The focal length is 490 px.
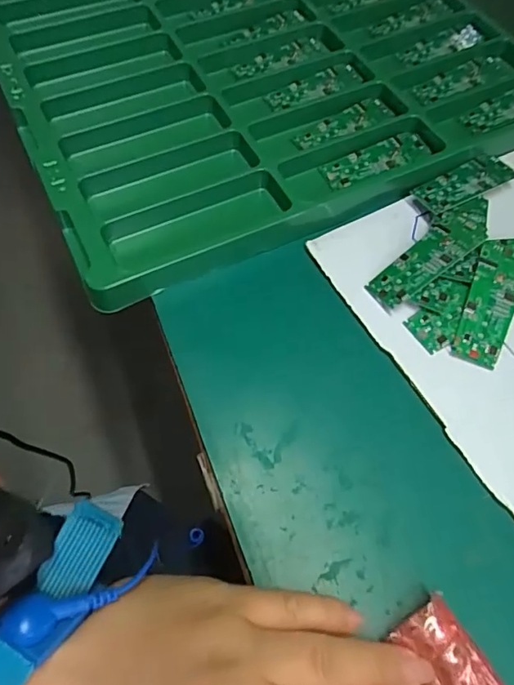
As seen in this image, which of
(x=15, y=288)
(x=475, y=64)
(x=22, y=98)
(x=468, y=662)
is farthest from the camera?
(x=15, y=288)

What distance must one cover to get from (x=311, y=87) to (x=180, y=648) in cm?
36.0

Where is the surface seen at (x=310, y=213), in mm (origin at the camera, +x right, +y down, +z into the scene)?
(32, -78, 301)

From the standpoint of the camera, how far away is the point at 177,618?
0.18 metres

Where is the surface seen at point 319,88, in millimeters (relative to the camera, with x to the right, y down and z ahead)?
(47, -188, 367)

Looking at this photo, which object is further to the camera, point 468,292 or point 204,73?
point 204,73

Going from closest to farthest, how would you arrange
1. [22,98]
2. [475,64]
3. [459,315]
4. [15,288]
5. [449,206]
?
1. [459,315]
2. [449,206]
3. [22,98]
4. [475,64]
5. [15,288]

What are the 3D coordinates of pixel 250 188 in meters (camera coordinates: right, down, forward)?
(-0.004, -0.100, 0.321)

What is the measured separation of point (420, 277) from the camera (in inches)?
11.05

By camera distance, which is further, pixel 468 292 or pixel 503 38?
pixel 503 38

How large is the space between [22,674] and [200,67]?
0.38 meters

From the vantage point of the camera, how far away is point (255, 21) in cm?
40.8

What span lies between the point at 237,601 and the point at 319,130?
0.982ft

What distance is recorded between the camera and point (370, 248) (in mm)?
302

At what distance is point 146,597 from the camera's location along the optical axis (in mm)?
185

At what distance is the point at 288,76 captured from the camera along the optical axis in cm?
37.0

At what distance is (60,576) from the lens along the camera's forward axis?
0.579ft

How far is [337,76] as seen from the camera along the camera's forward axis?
37.2cm

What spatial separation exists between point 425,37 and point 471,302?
25.3cm

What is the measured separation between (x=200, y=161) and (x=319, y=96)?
0.11m

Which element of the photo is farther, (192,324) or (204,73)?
(204,73)

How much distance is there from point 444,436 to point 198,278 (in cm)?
16.3

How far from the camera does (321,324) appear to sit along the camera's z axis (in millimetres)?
286
